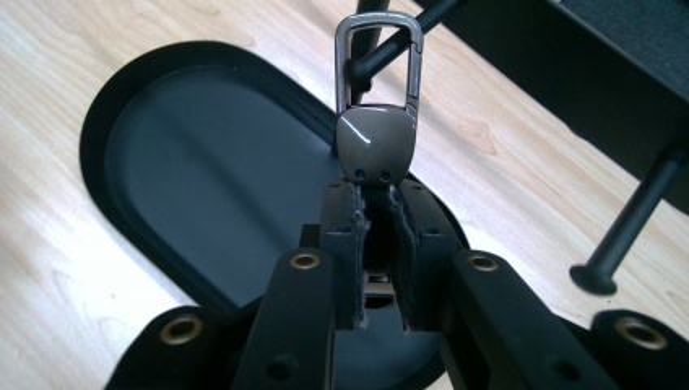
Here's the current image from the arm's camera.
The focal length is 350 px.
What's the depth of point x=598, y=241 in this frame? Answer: Roughly 11.2 in.
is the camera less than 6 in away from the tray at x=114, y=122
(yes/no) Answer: No.
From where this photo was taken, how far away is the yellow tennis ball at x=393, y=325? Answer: Not in view.
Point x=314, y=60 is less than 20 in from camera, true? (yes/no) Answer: Yes.
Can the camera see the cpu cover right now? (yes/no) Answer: No.
